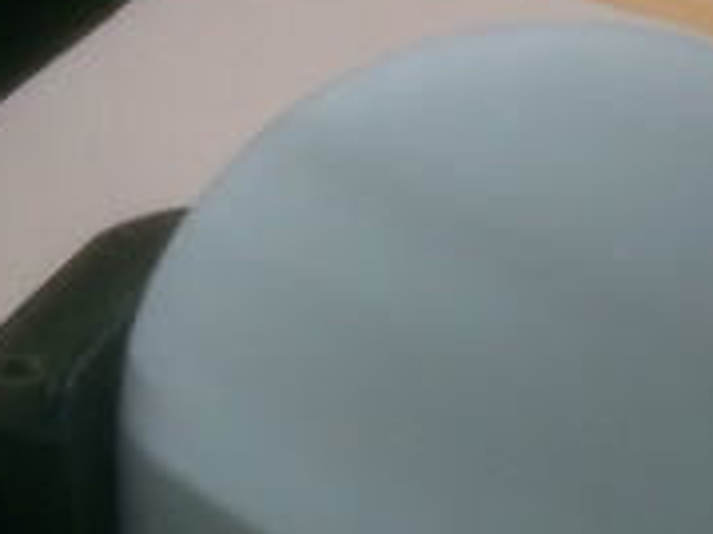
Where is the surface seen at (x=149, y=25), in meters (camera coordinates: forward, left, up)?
(0.471, 0.111, 0.131)

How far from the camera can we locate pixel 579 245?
0.065m

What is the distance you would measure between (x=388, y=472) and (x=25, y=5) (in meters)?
1.227

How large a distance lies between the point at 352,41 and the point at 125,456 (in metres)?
0.369

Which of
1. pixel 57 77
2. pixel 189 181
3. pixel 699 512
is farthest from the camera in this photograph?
pixel 57 77

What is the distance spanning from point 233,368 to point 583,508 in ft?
0.093

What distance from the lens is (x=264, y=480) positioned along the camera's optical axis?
67mm

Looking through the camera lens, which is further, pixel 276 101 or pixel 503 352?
pixel 276 101

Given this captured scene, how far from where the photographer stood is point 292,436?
67 millimetres

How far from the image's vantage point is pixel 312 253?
0.070 m

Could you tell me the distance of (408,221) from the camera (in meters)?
0.069

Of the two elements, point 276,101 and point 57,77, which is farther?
point 57,77

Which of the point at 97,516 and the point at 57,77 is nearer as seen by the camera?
the point at 97,516

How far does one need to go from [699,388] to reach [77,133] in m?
0.410

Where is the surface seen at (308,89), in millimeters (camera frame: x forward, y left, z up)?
(409, 22, 84)

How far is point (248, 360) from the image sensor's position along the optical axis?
0.070 meters

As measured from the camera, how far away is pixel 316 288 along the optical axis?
69 millimetres

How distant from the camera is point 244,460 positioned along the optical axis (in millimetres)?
68

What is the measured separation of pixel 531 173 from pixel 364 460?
25 mm

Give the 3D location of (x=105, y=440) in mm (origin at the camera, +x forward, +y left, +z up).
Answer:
(77, 21, -15)

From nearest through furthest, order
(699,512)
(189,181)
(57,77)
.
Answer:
(699,512)
(189,181)
(57,77)

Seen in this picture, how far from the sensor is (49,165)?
423 mm

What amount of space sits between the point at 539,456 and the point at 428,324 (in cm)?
1.3
